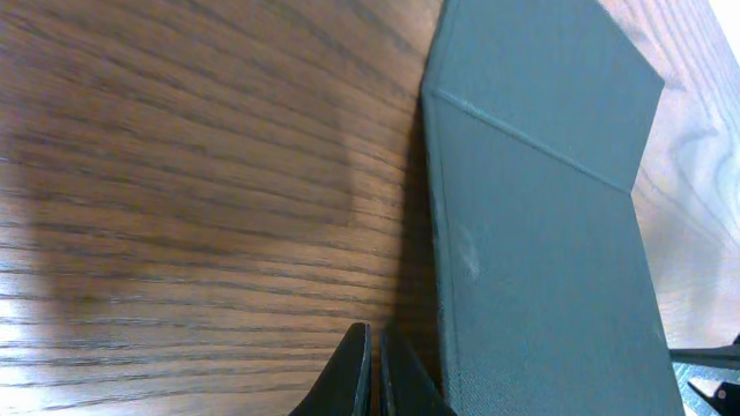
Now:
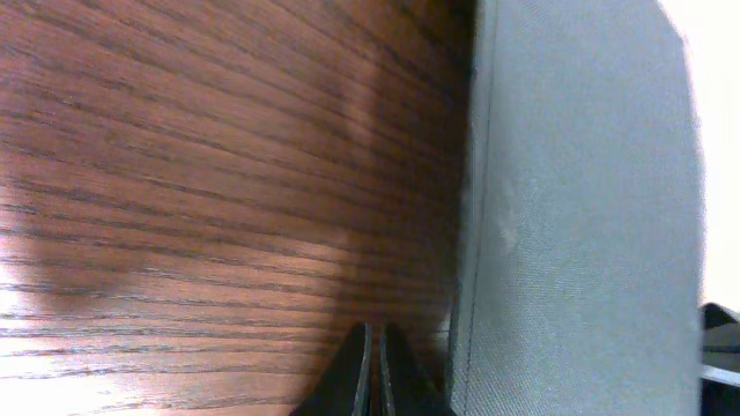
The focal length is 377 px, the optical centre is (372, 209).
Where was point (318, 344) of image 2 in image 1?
hidden
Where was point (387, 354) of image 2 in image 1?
on the gripper
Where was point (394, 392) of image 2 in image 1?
on the gripper
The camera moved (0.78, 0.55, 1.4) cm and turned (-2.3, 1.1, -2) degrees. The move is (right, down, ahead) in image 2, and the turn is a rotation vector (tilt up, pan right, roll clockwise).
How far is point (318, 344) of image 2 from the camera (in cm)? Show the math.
Match in image 1: hidden, so can't triangulate
Depth by eye ≈ 12.8 cm
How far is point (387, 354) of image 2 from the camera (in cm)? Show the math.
Match in image 1: it moves with the camera, so can't triangulate
Depth by eye ≈ 7.4 cm
